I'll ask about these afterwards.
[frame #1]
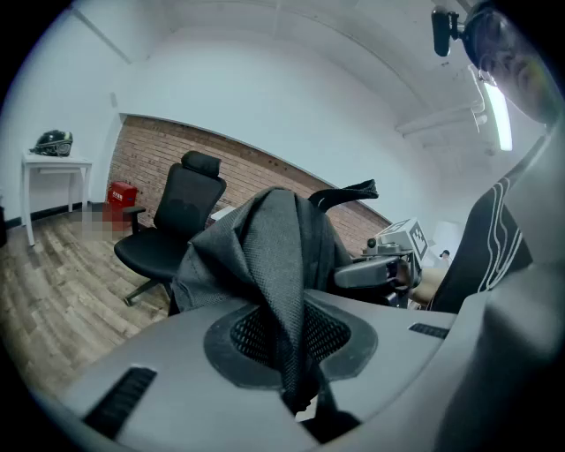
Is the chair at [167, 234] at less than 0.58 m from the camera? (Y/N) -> N.
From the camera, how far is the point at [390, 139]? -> 1.38 m.
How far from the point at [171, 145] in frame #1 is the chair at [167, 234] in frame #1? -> 1.09 m.
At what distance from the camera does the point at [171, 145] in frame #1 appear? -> 1.14 m.
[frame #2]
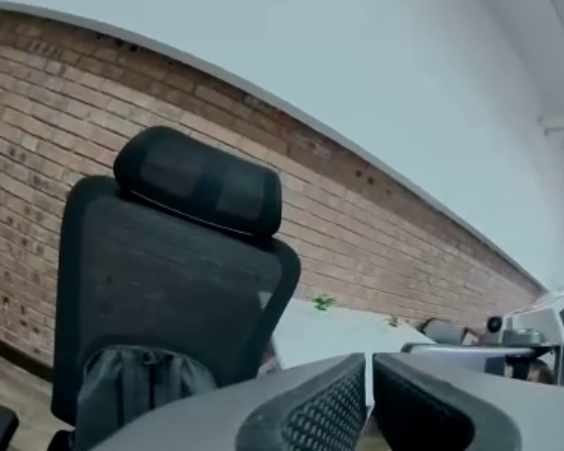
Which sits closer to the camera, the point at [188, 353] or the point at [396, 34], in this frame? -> The point at [188, 353].
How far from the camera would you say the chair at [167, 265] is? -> 0.48 m.
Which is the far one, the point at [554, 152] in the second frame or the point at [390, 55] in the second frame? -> The point at [554, 152] in the second frame.
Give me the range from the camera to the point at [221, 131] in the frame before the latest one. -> 1.11 m.
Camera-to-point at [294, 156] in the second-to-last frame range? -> 1.29 m.
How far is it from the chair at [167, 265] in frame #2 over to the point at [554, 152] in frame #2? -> 3.06 m.
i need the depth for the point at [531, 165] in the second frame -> 1.10 m.
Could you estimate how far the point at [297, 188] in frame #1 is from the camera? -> 1.50 m.
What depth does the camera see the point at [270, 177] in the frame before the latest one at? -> 1.43 m.
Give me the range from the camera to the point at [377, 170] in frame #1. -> 1.46 m.
